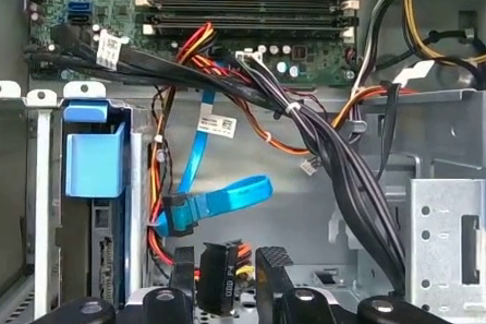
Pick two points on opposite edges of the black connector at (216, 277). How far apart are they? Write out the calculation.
Real size: about 2.5 cm
Edges: (213, 314), (219, 243)
Apparent size = sqrt((219 - 213)^2 + (314 - 243)^2) = 71 px
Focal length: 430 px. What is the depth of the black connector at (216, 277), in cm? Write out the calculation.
Distance from the camera = focal length * real size / apparent size = 430 * 2.5 / 71 = 15.1 cm
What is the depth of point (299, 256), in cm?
33.5
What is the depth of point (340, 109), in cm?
32.5
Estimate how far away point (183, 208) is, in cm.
23.0
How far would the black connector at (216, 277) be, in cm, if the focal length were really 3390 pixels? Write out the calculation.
Distance from the camera = focal length * real size / apparent size = 3390 * 2.5 / 71 = 119.4 cm
